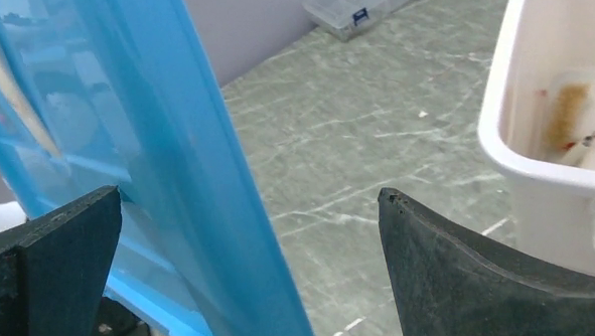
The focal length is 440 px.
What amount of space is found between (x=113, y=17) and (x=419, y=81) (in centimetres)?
58.3

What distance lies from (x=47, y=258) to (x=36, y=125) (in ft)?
0.33

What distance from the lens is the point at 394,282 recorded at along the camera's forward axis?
0.14 m

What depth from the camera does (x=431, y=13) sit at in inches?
28.52

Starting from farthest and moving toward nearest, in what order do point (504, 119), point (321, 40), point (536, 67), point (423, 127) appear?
point (321, 40)
point (423, 127)
point (536, 67)
point (504, 119)

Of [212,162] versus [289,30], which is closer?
[212,162]

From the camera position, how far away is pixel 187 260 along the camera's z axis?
132mm

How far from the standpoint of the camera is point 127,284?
0.686ft

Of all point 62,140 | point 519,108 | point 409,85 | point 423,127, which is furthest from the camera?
point 409,85

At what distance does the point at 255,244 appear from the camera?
130 millimetres

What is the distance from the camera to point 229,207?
4.84 inches

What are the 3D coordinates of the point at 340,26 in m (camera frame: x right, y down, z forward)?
(0.072, -0.238, 0.729)

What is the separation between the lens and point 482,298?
82 millimetres

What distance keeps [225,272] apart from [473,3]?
27.96 inches

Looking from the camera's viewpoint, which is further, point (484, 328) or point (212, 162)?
point (212, 162)

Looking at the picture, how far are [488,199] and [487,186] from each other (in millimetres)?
17

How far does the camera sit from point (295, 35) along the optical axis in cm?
84.7

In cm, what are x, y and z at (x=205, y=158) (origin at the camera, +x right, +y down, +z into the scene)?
(-2.5, -0.3, 11.6)

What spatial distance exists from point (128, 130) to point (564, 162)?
0.44 m

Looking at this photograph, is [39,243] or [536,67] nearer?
[39,243]

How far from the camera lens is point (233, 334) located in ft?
0.45

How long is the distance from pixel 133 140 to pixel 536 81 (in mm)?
469

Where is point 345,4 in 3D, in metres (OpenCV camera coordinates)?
(0.084, -0.287, 0.758)
